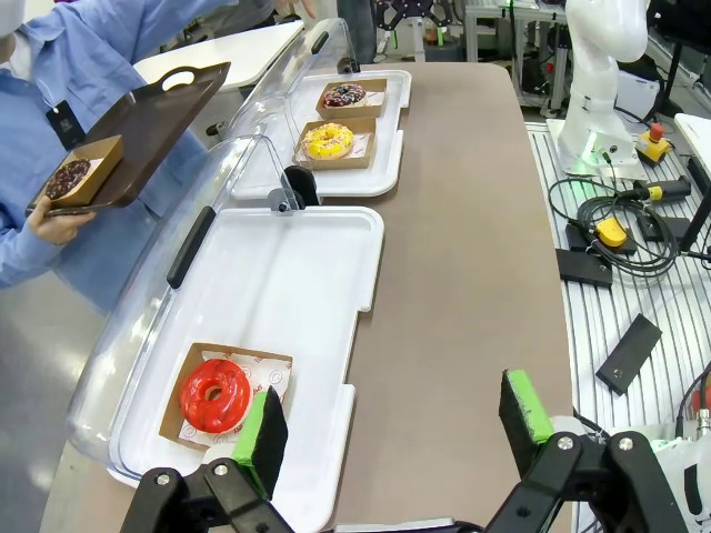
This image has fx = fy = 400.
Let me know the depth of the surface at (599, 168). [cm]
83.5 centimeters
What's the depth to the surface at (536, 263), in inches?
21.9 inches
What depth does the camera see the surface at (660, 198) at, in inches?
29.1 inches
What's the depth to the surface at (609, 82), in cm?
68.6 centimeters
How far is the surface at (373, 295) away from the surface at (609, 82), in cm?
72.6 centimeters
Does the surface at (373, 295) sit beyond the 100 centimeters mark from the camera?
nope
